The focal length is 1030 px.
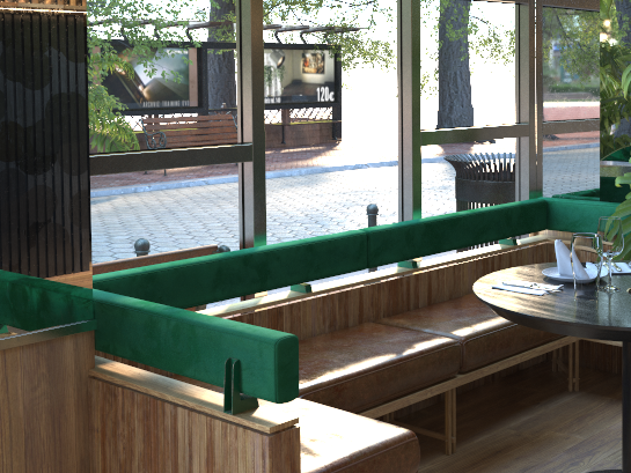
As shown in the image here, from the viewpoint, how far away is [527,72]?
5293 mm

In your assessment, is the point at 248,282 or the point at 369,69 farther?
the point at 369,69

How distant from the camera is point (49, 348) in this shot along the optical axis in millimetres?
3013

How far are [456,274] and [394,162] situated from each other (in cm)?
60

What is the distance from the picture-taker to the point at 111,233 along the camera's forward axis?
3643 millimetres

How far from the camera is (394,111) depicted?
464 centimetres

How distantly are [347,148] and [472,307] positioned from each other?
88 centimetres

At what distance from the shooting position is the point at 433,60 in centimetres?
481

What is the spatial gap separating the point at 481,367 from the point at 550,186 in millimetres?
1554

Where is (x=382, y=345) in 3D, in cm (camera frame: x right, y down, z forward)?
(26, 41, 393)

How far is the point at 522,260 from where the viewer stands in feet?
16.9

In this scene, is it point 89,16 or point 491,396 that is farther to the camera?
point 491,396

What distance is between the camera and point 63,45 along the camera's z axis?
2.93 m

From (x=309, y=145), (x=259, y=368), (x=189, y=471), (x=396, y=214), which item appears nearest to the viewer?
(x=259, y=368)

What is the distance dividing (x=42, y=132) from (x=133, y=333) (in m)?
0.62

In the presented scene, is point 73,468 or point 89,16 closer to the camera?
point 73,468

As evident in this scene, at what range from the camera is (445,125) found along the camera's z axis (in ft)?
16.1

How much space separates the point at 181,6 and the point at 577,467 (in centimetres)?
228

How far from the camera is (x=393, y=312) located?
14.6ft

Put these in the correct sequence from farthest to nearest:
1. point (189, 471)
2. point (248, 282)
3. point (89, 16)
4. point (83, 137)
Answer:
1. point (248, 282)
2. point (89, 16)
3. point (83, 137)
4. point (189, 471)

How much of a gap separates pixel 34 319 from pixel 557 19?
331 centimetres

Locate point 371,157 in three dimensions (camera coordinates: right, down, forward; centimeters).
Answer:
(25, -35, 456)

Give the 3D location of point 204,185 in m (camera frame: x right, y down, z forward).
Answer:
(-0.42, -0.19, 3.91)
